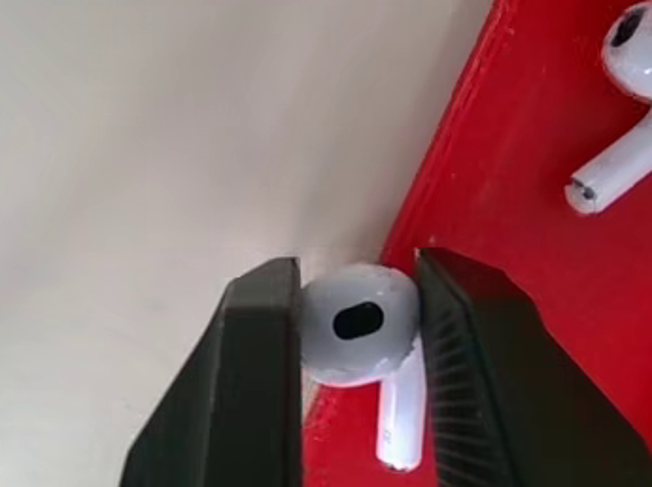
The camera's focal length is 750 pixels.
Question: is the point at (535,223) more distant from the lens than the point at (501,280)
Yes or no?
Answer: yes

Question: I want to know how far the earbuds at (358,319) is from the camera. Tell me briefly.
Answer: Close to 0.095 meters.

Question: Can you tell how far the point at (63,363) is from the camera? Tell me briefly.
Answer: Depth: 0.116 meters.

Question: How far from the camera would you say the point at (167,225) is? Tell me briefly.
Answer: Estimated at 0.112 meters.

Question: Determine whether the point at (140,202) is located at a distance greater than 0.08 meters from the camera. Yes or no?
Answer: yes

